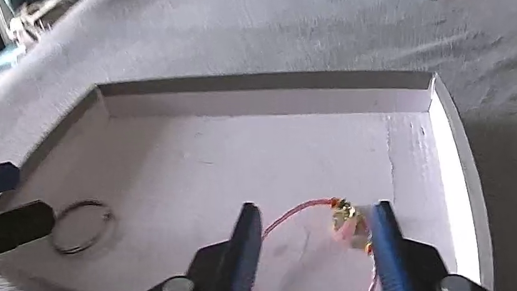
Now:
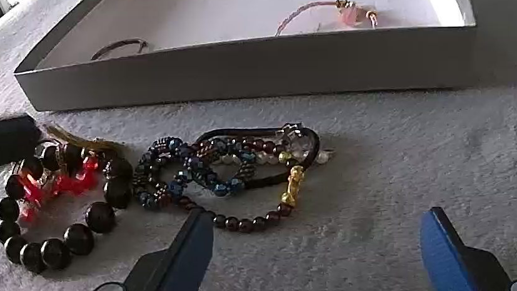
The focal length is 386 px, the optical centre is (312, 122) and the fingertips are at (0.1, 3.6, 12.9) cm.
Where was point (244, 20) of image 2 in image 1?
[222, 196]
